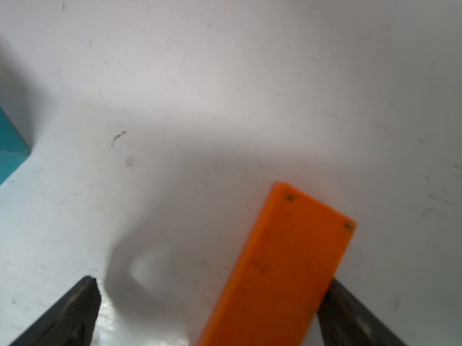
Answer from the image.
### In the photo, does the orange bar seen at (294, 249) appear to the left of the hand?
nope

